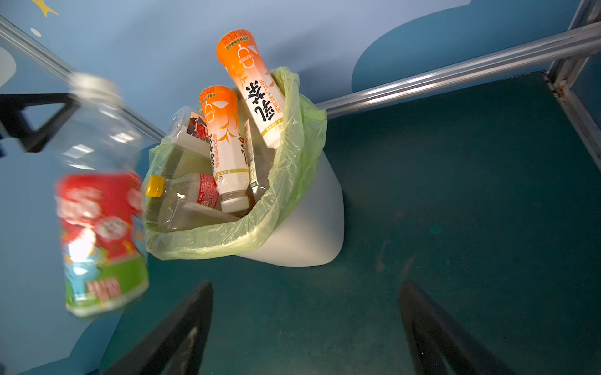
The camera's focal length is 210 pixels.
Input: Before grasping the orange bottle at [238, 56], does the gripper need to go left?
Output: yes
Input: Tell me how far into the scene the orange bottle at [238, 56] sits, measured from the camera. Tell me briefly.
Output: Close to 28.7 cm.
